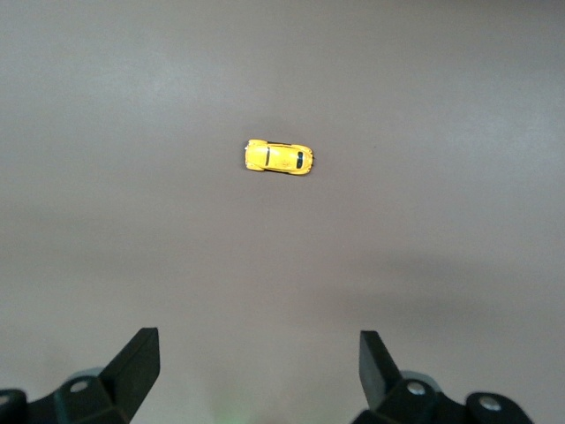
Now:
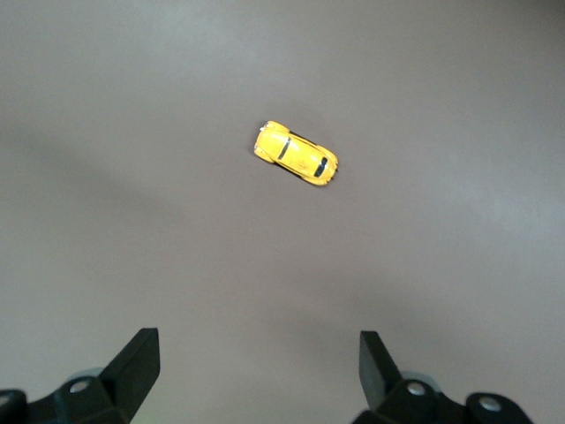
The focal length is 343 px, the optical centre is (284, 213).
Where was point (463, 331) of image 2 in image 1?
[461, 247]
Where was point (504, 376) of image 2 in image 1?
[508, 272]
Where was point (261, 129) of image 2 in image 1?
[246, 148]
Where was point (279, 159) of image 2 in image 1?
[266, 165]
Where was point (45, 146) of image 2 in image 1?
[92, 219]
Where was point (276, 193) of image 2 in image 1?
[274, 191]
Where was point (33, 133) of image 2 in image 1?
[81, 213]
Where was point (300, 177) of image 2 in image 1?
[287, 173]
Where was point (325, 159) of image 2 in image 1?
[300, 152]
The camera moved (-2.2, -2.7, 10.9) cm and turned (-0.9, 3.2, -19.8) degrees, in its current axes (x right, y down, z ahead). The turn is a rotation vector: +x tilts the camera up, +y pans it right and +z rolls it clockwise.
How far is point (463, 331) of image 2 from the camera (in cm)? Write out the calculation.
Same point in image 1: (461, 247)
Lens distortion: small
Without the rotation = (461, 247) rotated by (0.9, -3.2, 19.8) degrees = (417, 294)
Shift in x = 417 - 463 = -46 px
Pixels from centre = 417 - 284 = 133 px
Depth = (focal length * move right - pixels from centre * move ahead) / shift = (343 * (-2.2) - 133 * 10.9) / (-46) = (-754.6 - 1449.7) / (-46) = -2204.3 / (-46) = 47.9 cm
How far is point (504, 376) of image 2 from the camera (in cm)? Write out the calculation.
Same point in image 1: (508, 272)
Lens distortion: small
Without the rotation = (508, 272) rotated by (0.9, -3.2, 19.8) degrees = (450, 331)
Shift in x = 450 - 504 = -54 px
Pixels from centre = 450 - 284 = 166 px
Depth = (focal length * move right - pixels from centre * move ahead) / shift = (343 * (-2.2) - 166 * 10.9) / (-54) = (-754.6 - 1809.4) / (-54) = -2564 / (-54) = 47.5 cm
